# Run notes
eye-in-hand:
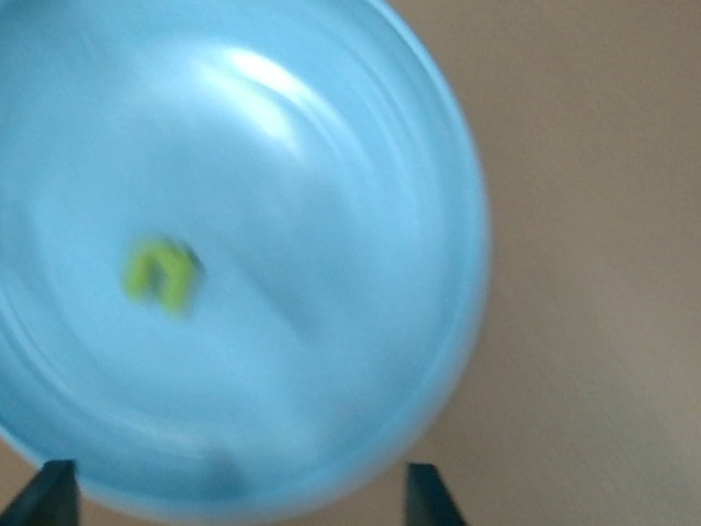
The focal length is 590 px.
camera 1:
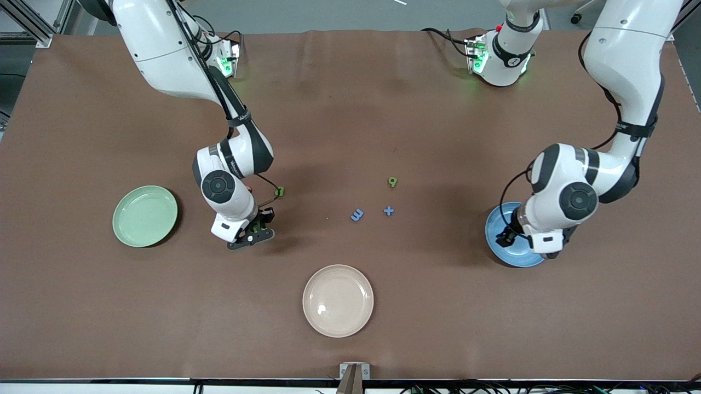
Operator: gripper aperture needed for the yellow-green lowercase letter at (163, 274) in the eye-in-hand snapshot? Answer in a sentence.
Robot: That'd be about 2.5 centimeters.
